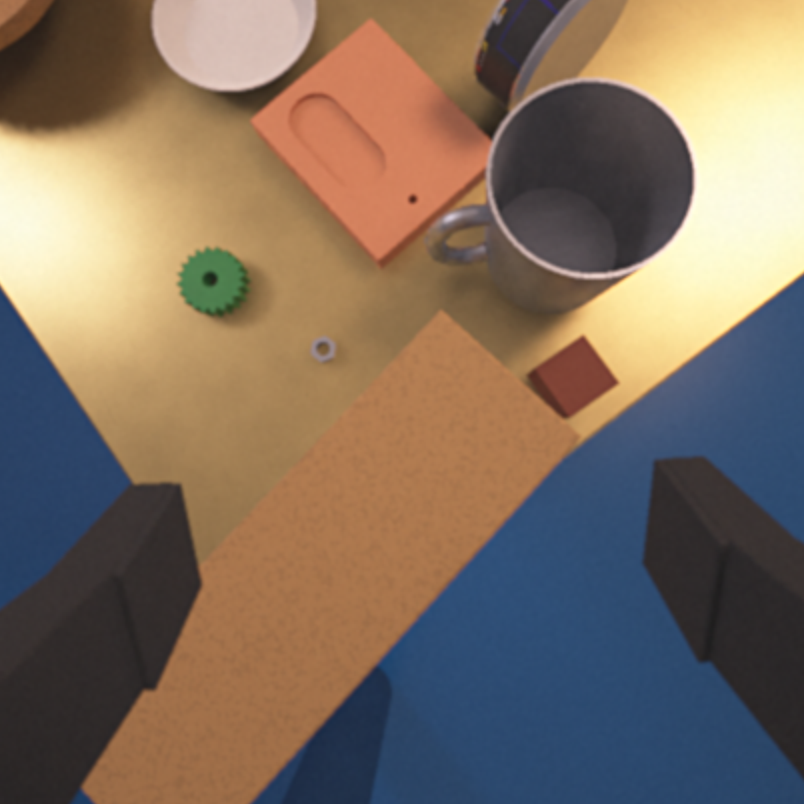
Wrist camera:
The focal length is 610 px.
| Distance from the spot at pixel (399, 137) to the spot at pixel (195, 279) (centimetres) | 13.9cm |
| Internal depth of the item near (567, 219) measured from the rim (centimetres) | 9.3cm |
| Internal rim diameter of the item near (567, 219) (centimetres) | 8.4cm |
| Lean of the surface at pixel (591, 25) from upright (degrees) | 0 deg |
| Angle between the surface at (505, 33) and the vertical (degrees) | 38 deg |
